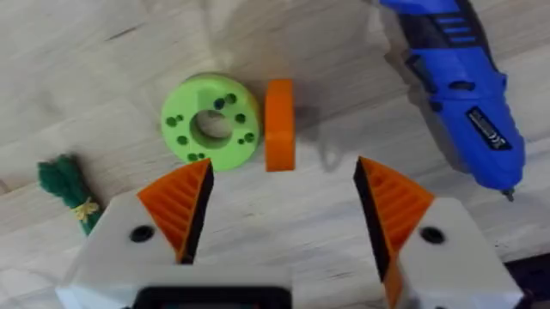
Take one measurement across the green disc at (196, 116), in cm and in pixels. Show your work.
Real size ~ 8.4 cm
Opposite edges: (163, 107), (258, 134)
Size in pixels = sqrt((258 - 163)**2 + (134 - 107)**2) = 99 px
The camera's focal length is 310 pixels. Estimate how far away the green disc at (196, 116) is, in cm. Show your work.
Distance from the camera = focal length * real size / size in pixels = 310 * 8.4 / 99 = 26.3 cm
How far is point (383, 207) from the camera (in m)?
0.184
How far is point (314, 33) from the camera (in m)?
0.254
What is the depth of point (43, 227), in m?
0.366
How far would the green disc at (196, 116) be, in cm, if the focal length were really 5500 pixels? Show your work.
Distance from the camera = focal length * real size / size in pixels = 5500 * 8.4 / 99 = 466.7 cm
